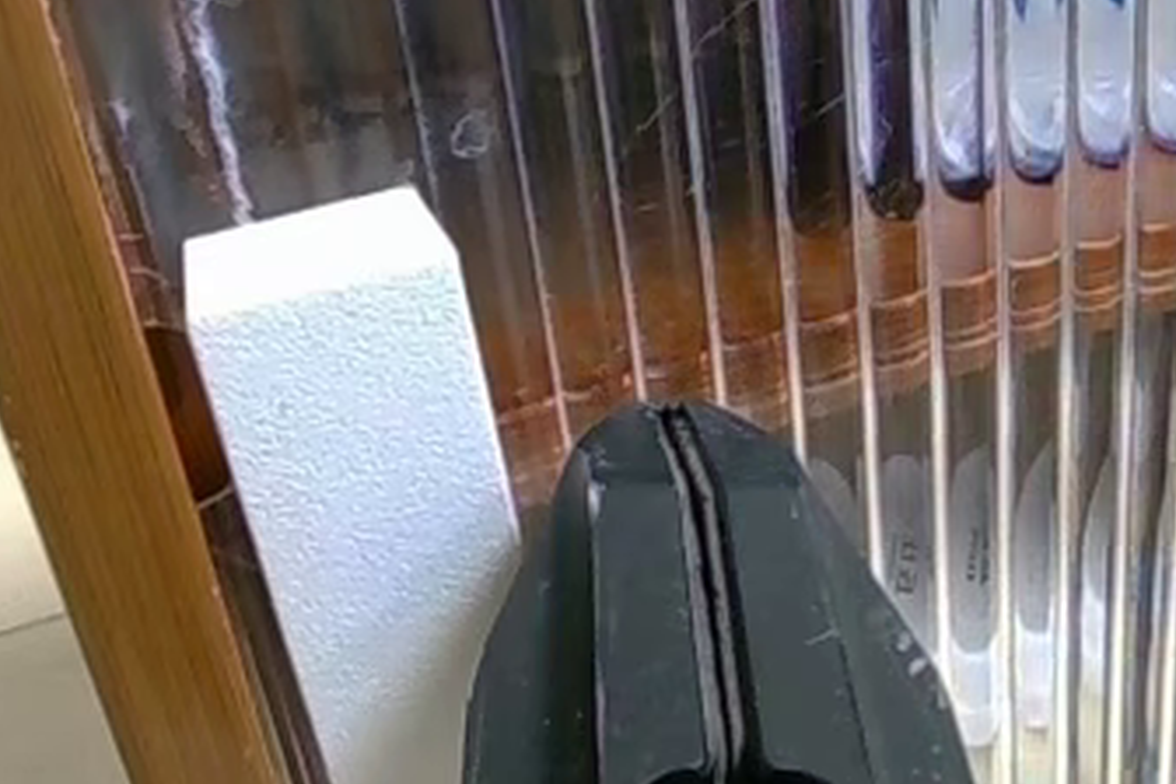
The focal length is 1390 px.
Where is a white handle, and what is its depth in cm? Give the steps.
Position in the image: (351, 484)
Endpoints: (271, 584), (515, 522)
Span in the image = √((515 − 271)² + (584 − 522)²) = 252 px
Actual span ≈ 1.7 cm
Distance from the camera = focal length × actual span ÷ span in the image = 1390 × 1.7 ÷ 252 = 9.4 cm
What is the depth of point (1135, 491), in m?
0.144
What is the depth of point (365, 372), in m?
0.090
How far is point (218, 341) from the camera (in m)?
0.087
